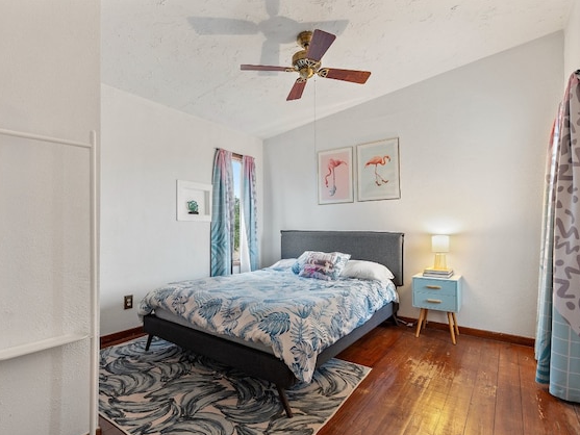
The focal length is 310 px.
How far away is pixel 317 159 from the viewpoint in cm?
456

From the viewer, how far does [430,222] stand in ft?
12.1

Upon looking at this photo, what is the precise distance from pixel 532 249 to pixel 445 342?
1.27m

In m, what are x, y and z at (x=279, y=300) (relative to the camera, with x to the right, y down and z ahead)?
(-0.09, 0.65, 2.41)

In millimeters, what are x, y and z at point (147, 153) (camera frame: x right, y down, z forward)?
(-1648, -737, 3499)

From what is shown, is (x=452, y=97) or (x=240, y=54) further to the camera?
(x=452, y=97)

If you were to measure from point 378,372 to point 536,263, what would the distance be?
1970mm

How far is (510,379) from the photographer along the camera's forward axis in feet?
8.11

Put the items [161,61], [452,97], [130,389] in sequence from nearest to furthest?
[130,389] → [161,61] → [452,97]

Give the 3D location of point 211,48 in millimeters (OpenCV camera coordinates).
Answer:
(-689, -1483, 2691)

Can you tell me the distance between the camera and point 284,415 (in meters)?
1.93

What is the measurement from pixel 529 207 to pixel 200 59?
352 cm

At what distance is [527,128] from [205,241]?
384 centimetres

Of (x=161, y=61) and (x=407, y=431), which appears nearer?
(x=407, y=431)

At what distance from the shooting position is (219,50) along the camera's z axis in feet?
8.96

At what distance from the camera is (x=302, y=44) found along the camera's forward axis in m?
2.68

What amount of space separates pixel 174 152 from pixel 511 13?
3.63 metres

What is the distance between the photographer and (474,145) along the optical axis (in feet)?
11.4

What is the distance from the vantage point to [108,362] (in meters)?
2.60

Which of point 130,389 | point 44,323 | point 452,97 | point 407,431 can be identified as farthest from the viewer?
point 452,97

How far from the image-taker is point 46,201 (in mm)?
1440

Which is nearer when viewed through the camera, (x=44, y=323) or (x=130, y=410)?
(x=44, y=323)

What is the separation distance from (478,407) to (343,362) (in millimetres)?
1008
